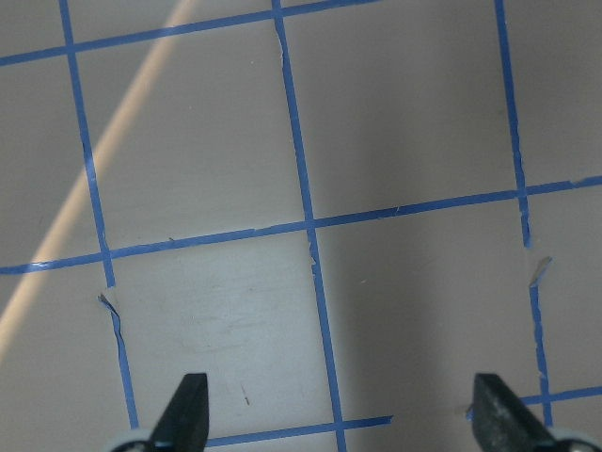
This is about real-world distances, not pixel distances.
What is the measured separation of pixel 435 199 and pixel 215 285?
0.883 ft

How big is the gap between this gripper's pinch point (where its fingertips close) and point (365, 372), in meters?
0.366

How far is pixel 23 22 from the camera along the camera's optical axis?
0.485 m

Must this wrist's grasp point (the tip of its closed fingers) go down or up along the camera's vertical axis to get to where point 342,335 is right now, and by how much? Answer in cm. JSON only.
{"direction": "down", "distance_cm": 6.9}

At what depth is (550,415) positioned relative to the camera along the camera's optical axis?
50.3cm

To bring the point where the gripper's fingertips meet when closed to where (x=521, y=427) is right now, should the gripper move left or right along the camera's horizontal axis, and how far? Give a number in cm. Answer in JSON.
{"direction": "right", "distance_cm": 4.5}

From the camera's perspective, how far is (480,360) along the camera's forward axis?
1.645 feet

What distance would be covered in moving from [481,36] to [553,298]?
30.5cm

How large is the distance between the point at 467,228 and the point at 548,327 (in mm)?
148

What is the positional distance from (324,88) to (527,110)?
22.7 centimetres

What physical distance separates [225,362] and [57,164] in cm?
29.6

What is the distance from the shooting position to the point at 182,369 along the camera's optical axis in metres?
0.507

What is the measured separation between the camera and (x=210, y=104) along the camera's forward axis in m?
0.488

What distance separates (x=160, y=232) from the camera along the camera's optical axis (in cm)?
49.7

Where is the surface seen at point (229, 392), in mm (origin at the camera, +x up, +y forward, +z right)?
(-194, 507, -88)

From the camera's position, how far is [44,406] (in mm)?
512

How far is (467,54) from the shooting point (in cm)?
48.1

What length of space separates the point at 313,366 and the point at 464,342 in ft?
0.576

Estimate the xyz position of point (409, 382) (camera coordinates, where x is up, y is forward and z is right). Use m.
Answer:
(-0.182, 0.504, 0.121)

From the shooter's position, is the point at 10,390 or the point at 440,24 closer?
the point at 440,24

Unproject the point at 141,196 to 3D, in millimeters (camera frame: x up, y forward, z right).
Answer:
(33, 495, -186)

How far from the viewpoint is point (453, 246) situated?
1.620 feet

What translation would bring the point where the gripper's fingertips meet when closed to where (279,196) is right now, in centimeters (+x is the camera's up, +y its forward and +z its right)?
(9.1, 33.2, -4.0)
